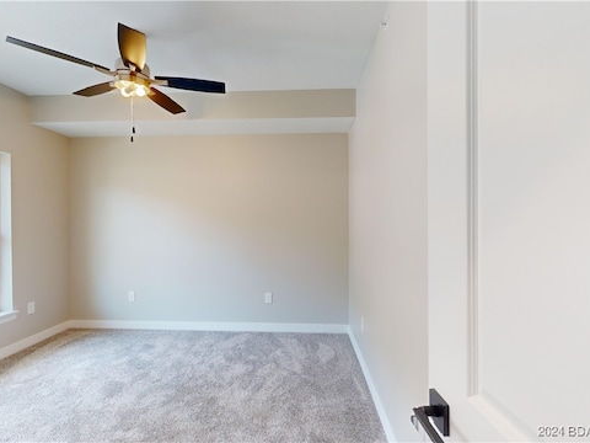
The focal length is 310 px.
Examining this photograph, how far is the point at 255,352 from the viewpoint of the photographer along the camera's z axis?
9.81 ft

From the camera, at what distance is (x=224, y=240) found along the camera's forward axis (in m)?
3.59

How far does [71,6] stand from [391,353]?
8.97 ft

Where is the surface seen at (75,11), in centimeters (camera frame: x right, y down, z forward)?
(-133, -127, 186)

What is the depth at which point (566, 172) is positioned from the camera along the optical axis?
41 cm

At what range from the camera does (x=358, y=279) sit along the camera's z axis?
2.92m

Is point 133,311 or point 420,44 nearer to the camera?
point 420,44

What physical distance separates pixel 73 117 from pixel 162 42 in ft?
5.26

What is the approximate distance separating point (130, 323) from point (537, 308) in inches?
159

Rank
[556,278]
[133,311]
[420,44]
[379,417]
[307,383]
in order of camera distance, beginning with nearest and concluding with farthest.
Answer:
[556,278]
[420,44]
[379,417]
[307,383]
[133,311]

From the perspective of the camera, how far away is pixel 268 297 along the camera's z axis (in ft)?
11.8

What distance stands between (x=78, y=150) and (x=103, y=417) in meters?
2.97

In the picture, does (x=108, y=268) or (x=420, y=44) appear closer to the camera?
(x=420, y=44)

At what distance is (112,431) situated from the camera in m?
1.89

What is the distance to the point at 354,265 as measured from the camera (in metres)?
3.15

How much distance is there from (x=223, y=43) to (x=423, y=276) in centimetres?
205

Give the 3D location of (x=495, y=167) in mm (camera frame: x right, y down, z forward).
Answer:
(334, -89, 519)

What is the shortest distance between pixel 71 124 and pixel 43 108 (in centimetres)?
28

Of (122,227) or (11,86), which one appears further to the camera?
(122,227)

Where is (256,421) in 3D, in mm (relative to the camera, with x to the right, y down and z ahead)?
(-251, 1288, 1994)

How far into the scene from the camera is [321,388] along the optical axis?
237cm

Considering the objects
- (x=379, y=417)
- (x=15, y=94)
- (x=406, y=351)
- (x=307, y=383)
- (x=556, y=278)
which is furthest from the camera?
(x=15, y=94)

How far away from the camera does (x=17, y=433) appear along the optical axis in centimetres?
186
